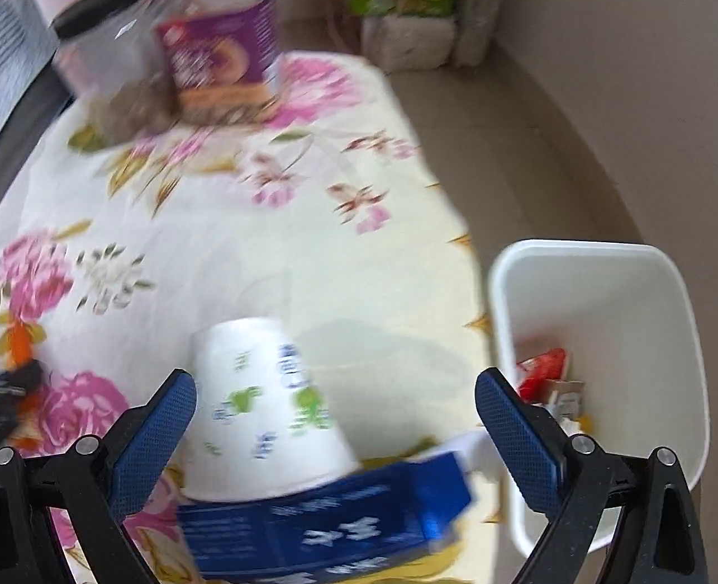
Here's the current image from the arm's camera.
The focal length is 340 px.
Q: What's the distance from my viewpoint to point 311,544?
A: 11.4 cm.
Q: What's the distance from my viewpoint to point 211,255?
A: 22.0 cm.
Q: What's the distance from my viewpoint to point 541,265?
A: 23.8 cm.
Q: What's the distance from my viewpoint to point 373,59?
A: 69.7 cm.
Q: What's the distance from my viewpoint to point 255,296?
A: 20.9 cm.
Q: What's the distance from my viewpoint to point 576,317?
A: 34.6 cm.
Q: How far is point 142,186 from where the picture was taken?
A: 24.3 cm.
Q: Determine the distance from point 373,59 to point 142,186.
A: 69.3 cm.
